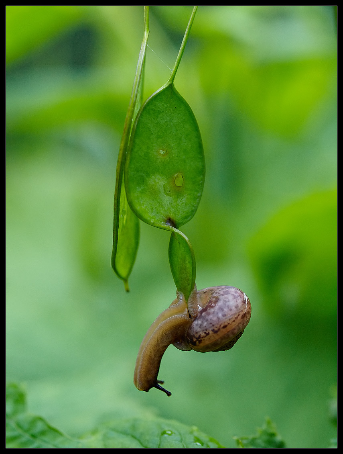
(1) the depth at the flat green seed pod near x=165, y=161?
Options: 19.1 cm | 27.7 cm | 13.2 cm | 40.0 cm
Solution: 19.1 cm
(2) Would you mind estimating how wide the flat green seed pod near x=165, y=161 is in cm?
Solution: 2.1 cm
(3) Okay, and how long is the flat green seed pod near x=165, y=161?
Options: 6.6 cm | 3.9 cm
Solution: 3.9 cm
